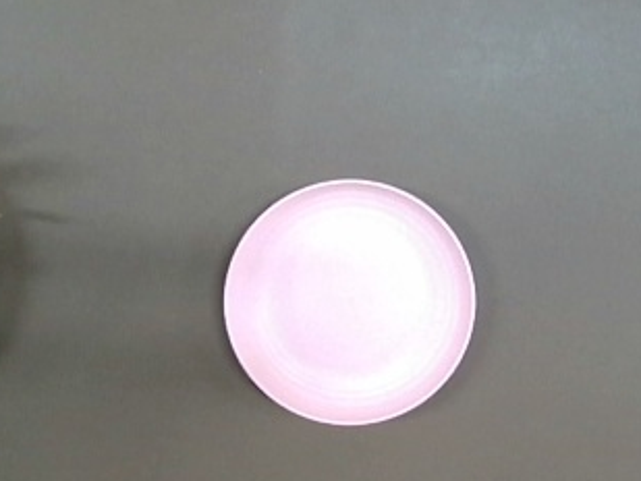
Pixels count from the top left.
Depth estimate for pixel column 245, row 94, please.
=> It's roughly 63.9 centimetres from the lens.
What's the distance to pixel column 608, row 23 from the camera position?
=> Approximately 61.7 centimetres.
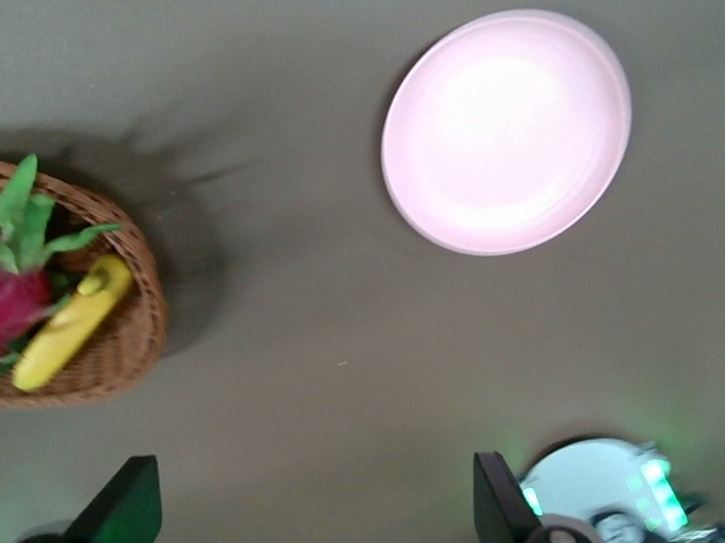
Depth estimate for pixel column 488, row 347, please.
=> It's roughly 56.5 centimetres from the lens.
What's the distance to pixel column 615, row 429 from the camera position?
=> Approximately 62.7 centimetres.
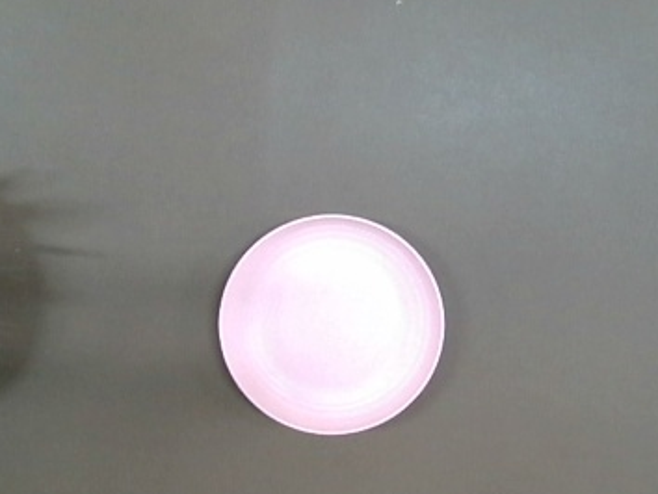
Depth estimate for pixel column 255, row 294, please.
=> It's roughly 63.8 centimetres from the lens.
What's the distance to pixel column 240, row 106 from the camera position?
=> Approximately 63.8 centimetres.
